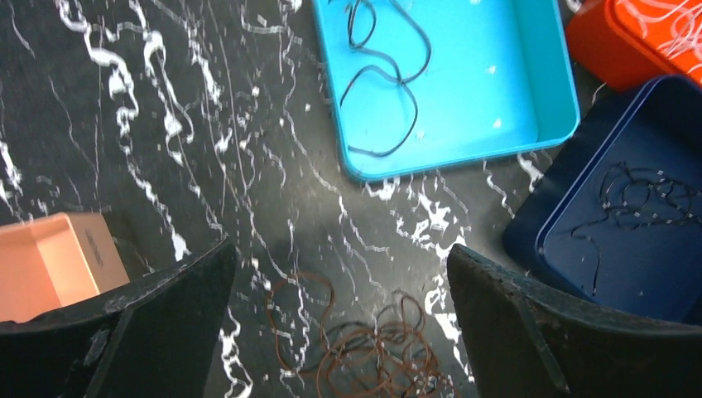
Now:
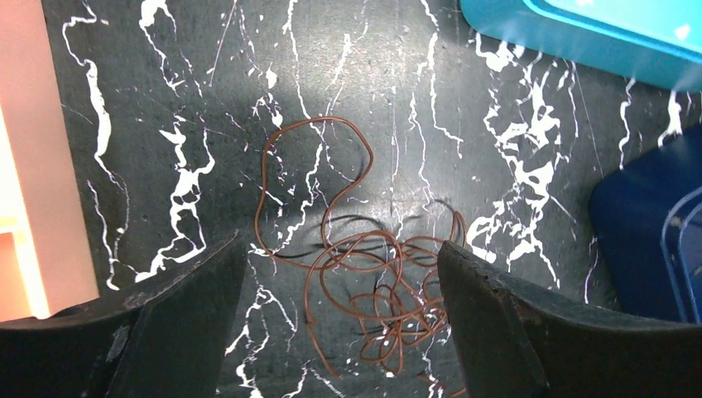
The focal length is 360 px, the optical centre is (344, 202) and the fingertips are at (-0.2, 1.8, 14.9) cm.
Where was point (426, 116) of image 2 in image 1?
[357, 244]
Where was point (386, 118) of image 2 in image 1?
[332, 256]
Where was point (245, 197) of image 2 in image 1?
[266, 341]
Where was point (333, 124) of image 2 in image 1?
[301, 274]
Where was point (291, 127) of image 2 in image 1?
[277, 286]
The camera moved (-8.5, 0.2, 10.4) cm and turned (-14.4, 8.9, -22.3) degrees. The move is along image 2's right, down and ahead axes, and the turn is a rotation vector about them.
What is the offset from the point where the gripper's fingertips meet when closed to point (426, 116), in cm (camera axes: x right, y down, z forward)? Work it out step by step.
Match in image 1: (357, 244)
Lens distortion: small
Without the rotation = (357, 244) rotated by (14.4, -8.9, 22.3) degrees = (302, 146)
Shift in x = 302 − 426 = -124 px
Pixels from centre = 302 − 344 = -42 px
Depth = (focal length × move right − pixels from centre × move ahead) / shift = (360 × (-8.5) − (-42) × 10.4) / (-124) = (-3060 − (-436.8)) / (-124) = -2623.2 / (-124) = 21.2 cm
Right of the camera = (x − centre x) × depth / focal length = (426 − 344) × 21.2 / 360 = 4.8 cm
Down from the camera = (y − centre y) × depth / focal length = (116 − 202) × 21.2 / 360 = -5.1 cm
From the fingertips = (right, down, depth) − fingertips = (4.8, -5.1, 21.2) − (-0.2, 1.8, 14.9) = (5.0, -6.9, 6.3) cm
Is that point where the fingertips would close? no
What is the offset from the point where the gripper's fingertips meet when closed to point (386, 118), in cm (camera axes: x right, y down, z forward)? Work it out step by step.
Match in image 1: (332, 256)
Lens distortion: small
Without the rotation = (332, 256) rotated by (14.4, -8.9, 22.3) degrees = (274, 148)
Shift in x = 274 − 386 = -112 px
Pixels from centre = 274 − 344 = -70 px
Depth = (focal length × move right − pixels from centre × move ahead) / shift = (360 × (-8.5) − (-70) × 10.4) / (-112) = (-3060 − (-728)) / (-112) = -2332 / (-112) = 20.8 cm
Right of the camera = (x − centre x) × depth / focal length = (386 − 344) × 20.8 / 360 = 2.4 cm
Down from the camera = (y − centre y) × depth / focal length = (118 − 202) × 20.8 / 360 = -4.9 cm
From the fingertips = (right, down, depth) − fingertips = (2.4, -4.9, 20.8) − (-0.2, 1.8, 14.9) = (2.6, -6.7, 5.9) cm
Is that point where the fingertips would close? no
